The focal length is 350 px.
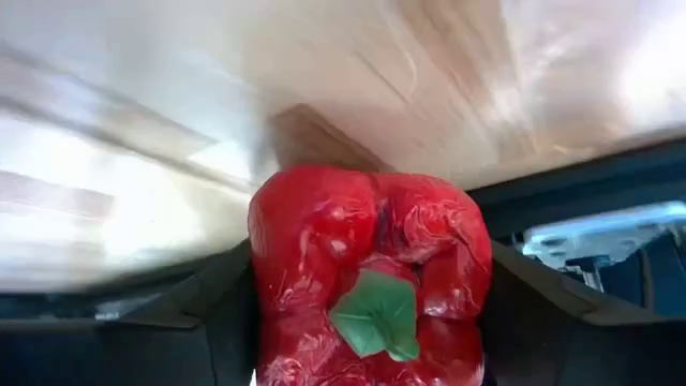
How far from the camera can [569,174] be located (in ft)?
0.442

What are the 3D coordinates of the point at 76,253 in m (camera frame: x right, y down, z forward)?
(-0.159, 0.036, 0.206)

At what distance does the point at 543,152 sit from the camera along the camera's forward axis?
121 millimetres

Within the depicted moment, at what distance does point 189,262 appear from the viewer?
0.252 meters

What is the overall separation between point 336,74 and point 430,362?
0.068 meters

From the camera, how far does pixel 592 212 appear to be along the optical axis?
130 mm

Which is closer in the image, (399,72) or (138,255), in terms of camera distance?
(399,72)

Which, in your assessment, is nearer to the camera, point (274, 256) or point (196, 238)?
point (274, 256)

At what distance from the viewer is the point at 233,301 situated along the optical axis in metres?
0.072

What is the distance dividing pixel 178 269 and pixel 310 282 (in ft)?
0.787

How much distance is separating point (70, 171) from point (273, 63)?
0.273 ft

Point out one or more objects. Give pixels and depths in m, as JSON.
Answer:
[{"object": "red bell pepper", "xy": [369, 280], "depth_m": 0.077}, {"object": "stem cap", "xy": [374, 311], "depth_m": 0.075}]

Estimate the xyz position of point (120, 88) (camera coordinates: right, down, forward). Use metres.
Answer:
(-0.048, -0.023, 0.076)

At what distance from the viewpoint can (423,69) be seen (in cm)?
7.7

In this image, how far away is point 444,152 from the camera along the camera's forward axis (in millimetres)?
117

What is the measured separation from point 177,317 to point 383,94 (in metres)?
0.064

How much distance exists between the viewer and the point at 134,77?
0.073 metres

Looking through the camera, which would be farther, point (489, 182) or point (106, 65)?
point (489, 182)
